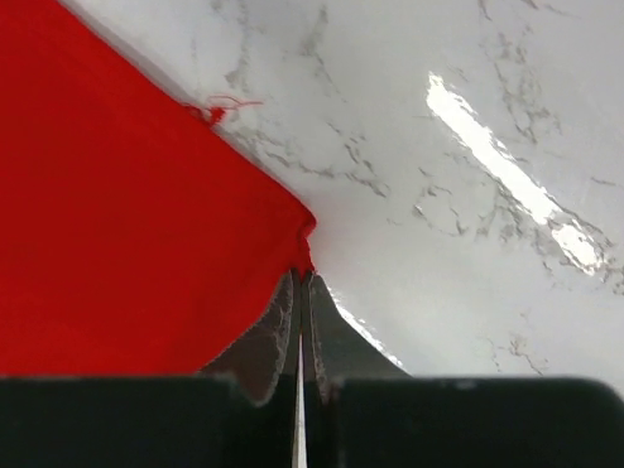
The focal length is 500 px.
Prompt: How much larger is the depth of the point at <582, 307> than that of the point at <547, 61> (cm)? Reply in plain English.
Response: Something like 2.4 cm.

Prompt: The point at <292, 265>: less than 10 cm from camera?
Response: no

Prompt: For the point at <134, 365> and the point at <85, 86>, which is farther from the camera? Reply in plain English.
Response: The point at <134, 365>, by depth.

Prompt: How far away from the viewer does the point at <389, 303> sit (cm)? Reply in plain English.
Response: I'd estimate 18.5 cm.

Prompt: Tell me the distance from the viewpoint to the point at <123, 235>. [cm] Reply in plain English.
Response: The depth is 19.0 cm.

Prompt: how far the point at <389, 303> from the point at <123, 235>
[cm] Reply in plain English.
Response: Somewhere around 10.5 cm.

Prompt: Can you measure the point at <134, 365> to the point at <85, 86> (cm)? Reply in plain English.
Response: roughly 11.1 cm

